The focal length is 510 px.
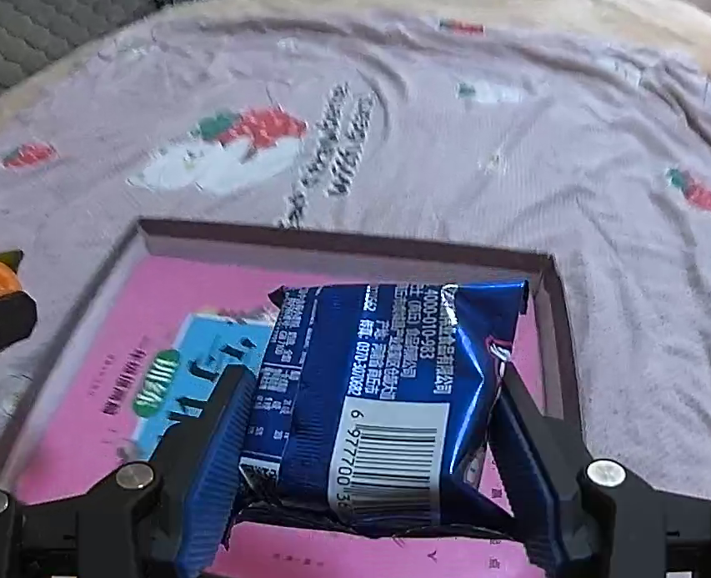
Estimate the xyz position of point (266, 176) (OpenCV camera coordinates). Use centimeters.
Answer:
(-7.9, -9.8, 43.8)

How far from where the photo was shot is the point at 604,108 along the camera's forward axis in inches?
20.23

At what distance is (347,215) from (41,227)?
275 millimetres

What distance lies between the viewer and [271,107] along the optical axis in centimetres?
52.4

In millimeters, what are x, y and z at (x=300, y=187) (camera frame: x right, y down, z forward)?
(-47, -85, 425)

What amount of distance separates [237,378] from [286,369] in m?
0.011

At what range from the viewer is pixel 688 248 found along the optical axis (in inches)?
13.98

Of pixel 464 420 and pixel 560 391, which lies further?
pixel 560 391

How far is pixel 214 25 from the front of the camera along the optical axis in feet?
2.435

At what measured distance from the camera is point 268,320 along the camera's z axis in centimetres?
32.6

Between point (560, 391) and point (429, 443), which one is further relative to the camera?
point (560, 391)

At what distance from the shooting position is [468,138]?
1.556ft

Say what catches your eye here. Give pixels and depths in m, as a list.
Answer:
- blue snack packet [378,394]: 0.103 m

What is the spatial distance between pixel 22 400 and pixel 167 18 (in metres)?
0.835

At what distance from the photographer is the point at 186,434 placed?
9.1 centimetres

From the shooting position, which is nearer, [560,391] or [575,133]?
[560,391]

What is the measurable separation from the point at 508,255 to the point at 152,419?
245 millimetres

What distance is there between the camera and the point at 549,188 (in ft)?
1.363
